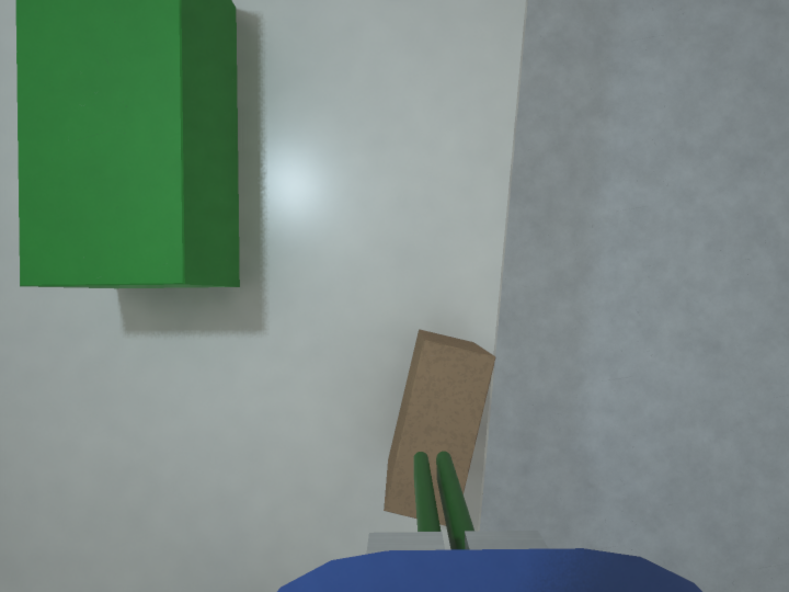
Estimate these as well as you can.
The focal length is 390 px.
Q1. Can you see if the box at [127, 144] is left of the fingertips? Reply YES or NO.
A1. YES

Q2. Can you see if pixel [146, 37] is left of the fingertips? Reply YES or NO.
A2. YES

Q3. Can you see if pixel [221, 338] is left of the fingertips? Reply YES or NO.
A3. YES

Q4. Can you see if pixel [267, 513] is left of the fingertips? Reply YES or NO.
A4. YES

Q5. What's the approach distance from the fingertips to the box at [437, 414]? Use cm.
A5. 7.4 cm

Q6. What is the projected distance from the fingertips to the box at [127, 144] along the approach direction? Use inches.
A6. 2.7 in

